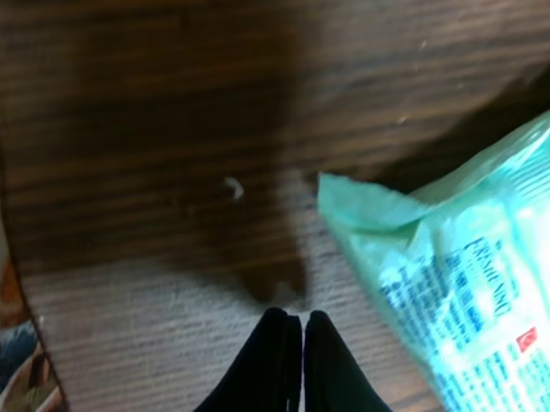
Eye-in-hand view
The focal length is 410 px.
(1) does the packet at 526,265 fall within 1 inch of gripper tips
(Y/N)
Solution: N
